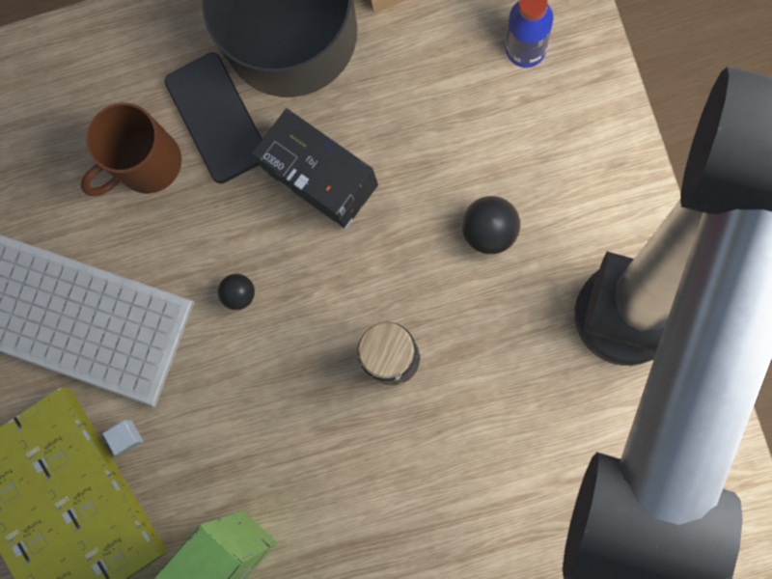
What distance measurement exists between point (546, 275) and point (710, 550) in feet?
1.814

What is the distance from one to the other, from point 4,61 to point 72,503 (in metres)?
0.550

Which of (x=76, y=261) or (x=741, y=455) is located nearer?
(x=741, y=455)

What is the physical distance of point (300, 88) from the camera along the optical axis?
1.192 meters

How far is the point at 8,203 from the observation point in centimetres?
122.9

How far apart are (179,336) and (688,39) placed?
127.0cm

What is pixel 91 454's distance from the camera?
3.761 feet

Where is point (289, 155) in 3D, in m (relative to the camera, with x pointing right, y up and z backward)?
(-0.108, 0.149, -1.128)

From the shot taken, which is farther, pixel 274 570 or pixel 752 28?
pixel 752 28

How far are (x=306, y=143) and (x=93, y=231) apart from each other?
292 millimetres

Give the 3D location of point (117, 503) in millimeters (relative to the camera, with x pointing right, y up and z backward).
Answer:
(-302, -240, -1136)

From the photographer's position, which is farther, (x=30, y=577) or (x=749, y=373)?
(x=30, y=577)

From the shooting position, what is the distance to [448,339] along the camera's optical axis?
45.86 inches

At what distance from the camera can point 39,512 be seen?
1141mm

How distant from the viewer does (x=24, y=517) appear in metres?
1.142

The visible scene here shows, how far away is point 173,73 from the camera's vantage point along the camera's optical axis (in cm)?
122.8

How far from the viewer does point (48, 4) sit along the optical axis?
2085 mm
